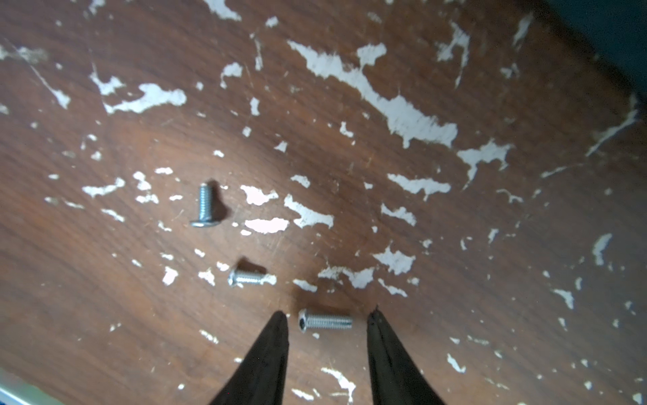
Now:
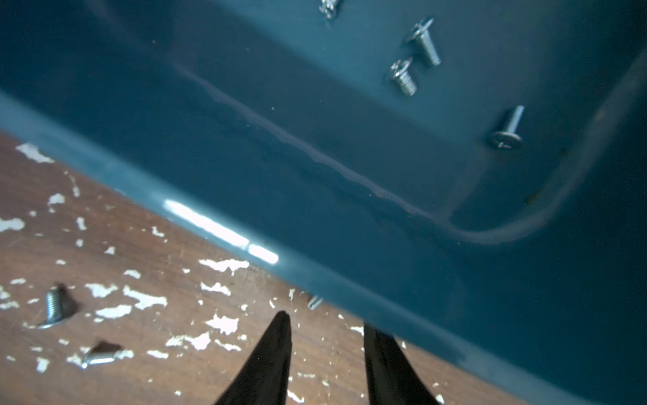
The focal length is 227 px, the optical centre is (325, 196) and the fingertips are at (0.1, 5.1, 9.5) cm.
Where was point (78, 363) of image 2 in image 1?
[210, 281]
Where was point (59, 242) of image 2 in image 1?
[223, 127]
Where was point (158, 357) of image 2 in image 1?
[305, 289]
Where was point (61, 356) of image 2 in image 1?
[192, 270]
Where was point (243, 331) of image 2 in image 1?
[416, 274]
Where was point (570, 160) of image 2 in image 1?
out of view
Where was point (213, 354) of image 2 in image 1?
[371, 296]
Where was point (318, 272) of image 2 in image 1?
out of view
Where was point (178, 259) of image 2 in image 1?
[362, 169]
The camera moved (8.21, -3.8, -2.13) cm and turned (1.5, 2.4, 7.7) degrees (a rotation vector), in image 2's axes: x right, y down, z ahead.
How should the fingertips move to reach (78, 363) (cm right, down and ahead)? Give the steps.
Same point in image 1: (210, 281)
Lens distortion: small
With the camera's turn undone = (210, 281) rotated by (-1.5, -2.4, -7.7) degrees = (210, 306)
Parallax in x = 210 − 78 = 132 px
Pixels from centre = 210 − 325 = -115 px
Depth = (focal length × move right − pixels from centre × move ahead) / parallax = (227 × 8.21 − (-115) × (-2.13)) / 132 = (1863.67 − 244.95) / 132 = 1618.72 / 132 = 12.3 cm
Right of the camera ≈ -13.4 cm
Down from the camera ≈ 8.4 cm
From the fingertips = (right, down, depth) − fingertips = (-13.4, 8.4, 12.3) − (0.1, 5.1, 9.5) = (-13.5, 3.3, 2.8) cm
Would closing now pinch that exact spot? no
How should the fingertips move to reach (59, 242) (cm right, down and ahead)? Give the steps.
Same point in image 1: (223, 127)
Lens distortion: small
With the camera's turn undone = (223, 127) rotated by (-1.5, -2.4, -7.7) degrees = (204, 147)
Parallax in x = 204 − 59 = 145 px
Pixels from centre = 204 − 325 = -121 px
Depth = (focal length × move right − pixels from centre × move ahead) / parallax = (227 × 8.21 − (-121) × (-2.13)) / 145 = (1863.67 − 257.73) / 145 = 1605.94 / 145 = 11.1 cm
Right of the camera = (x − centre x) × depth / focal length = (59 − 325) × 11.1 / 227 = -13.0 cm
Down from the camera = (y − centre y) × depth / focal length = (242 − 196) × 11.1 / 227 = 2.2 cm
From the fingertips = (right, down, depth) − fingertips = (-13.0, 2.2, 11.1) − (0.1, 5.1, 9.5) = (-13.1, -2.9, 1.6) cm
Would closing now pinch that exact spot? no
